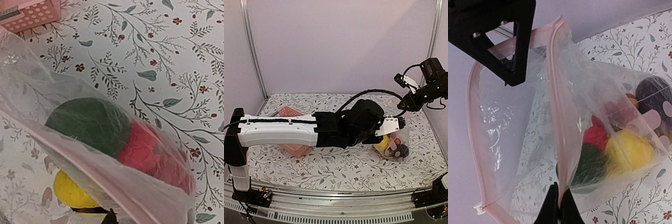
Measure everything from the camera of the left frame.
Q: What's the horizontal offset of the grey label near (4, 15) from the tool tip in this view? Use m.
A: 0.242m left
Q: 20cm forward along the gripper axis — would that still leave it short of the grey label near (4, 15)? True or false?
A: True
